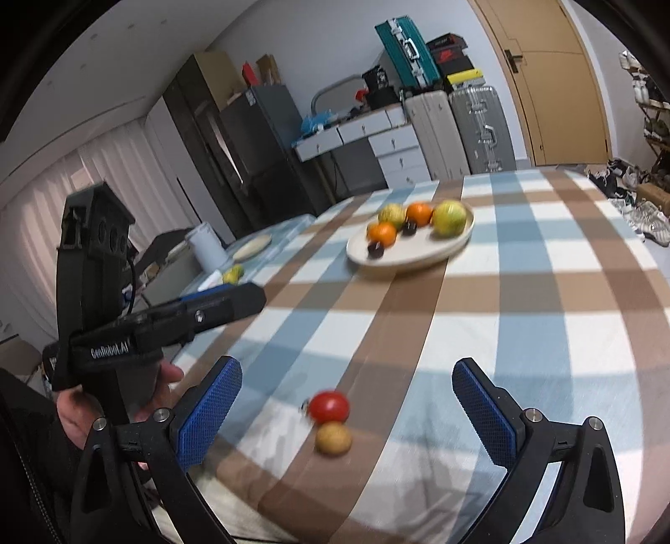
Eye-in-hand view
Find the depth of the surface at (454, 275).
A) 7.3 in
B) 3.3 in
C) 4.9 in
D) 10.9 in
D

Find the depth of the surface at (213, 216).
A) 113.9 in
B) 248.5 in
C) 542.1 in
A

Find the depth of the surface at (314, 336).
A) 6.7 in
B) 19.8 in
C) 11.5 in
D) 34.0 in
C

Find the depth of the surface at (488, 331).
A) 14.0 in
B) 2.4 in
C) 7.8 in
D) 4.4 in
C

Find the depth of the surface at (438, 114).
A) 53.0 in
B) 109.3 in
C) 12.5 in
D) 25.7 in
A

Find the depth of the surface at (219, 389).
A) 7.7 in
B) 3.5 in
B

